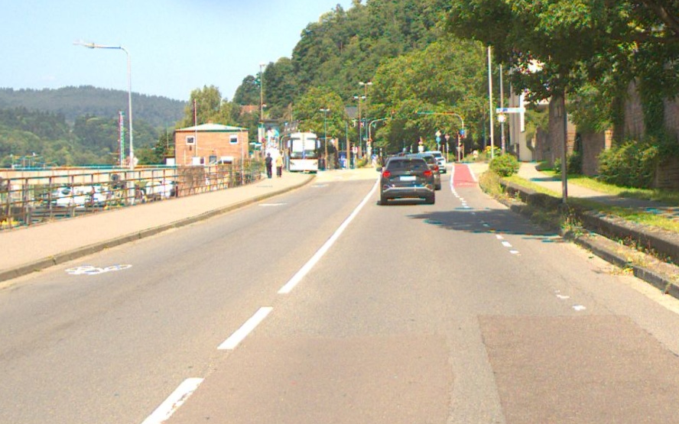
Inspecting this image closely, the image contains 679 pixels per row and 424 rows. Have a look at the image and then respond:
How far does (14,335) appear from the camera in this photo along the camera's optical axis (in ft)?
39.4

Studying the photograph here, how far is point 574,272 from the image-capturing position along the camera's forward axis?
16665 millimetres

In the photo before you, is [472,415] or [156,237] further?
[156,237]

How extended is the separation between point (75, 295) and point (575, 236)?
10293 millimetres

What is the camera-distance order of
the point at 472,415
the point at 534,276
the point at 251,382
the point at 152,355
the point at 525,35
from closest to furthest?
the point at 472,415, the point at 251,382, the point at 152,355, the point at 534,276, the point at 525,35

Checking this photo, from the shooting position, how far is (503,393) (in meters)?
8.08

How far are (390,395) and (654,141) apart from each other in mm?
32025

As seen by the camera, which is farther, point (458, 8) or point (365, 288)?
point (458, 8)

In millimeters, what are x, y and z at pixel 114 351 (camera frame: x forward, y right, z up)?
(10441, -1851, -1091)

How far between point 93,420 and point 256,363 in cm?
201

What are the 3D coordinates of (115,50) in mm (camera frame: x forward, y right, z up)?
(43203, -7698, 5354)

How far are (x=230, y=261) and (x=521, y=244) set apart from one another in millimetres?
5352

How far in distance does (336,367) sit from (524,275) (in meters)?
7.96

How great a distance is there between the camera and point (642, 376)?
863cm

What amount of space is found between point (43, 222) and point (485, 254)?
14.0 metres

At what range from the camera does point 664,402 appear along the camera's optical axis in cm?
776

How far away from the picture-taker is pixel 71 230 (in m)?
27.8

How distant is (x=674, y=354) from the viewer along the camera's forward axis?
9.60 meters

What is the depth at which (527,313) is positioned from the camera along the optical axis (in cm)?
1222

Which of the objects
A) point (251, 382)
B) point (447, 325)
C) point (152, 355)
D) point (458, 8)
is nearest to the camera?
point (251, 382)

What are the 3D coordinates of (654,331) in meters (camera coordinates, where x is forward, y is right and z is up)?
(10.92, 2.83, -1.03)

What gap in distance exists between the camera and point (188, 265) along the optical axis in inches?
760

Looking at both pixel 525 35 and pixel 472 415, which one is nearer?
pixel 472 415
